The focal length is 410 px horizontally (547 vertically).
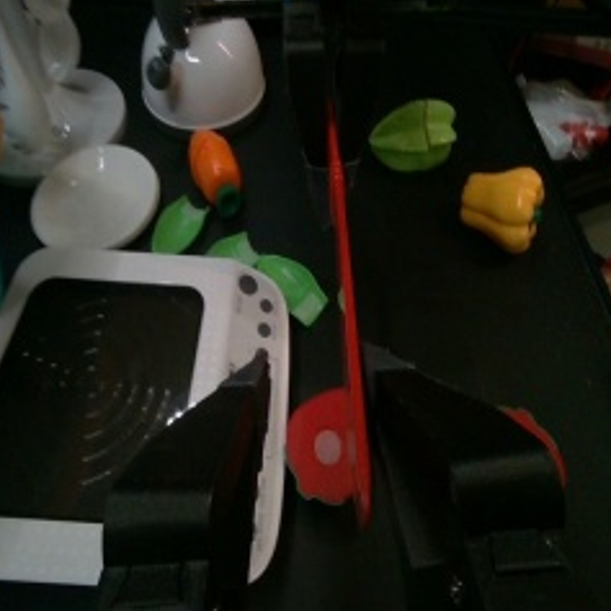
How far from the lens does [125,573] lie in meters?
0.068

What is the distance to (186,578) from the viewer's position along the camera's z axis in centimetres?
6.9

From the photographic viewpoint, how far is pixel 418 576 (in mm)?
101

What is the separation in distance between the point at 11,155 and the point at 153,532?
326mm

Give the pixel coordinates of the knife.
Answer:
(349,279)

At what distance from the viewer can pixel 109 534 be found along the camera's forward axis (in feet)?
0.224

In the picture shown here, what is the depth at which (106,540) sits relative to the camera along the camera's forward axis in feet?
0.224

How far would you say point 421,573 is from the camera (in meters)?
0.101

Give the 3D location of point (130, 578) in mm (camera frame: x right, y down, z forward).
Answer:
(-30, 35, 68)

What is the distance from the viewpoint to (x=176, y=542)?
0.069 metres

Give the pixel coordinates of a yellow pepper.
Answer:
[504, 204]

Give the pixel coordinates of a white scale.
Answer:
[99, 380]

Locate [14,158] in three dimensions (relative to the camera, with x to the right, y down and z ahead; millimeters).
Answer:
(-222, -84, 301)

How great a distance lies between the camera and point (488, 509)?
7.2 cm
